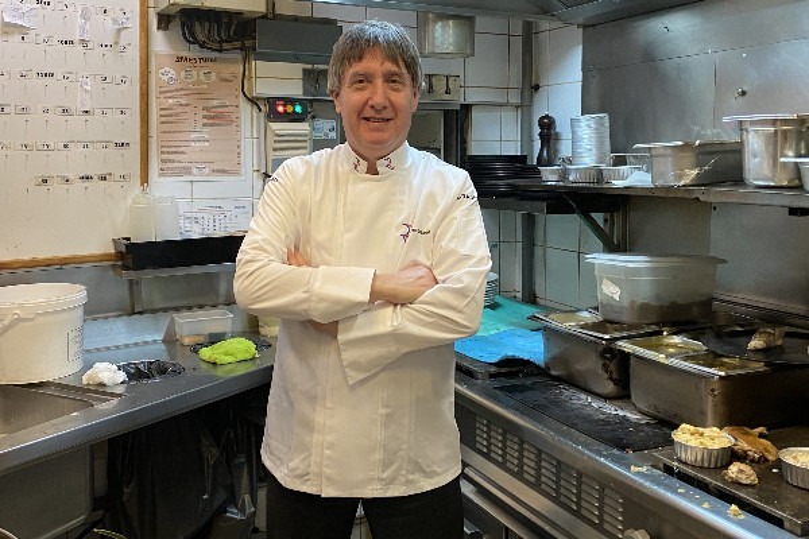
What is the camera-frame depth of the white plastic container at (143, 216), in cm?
276.2
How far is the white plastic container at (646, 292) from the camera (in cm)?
217.2
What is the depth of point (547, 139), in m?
3.19
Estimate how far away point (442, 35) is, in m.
2.89
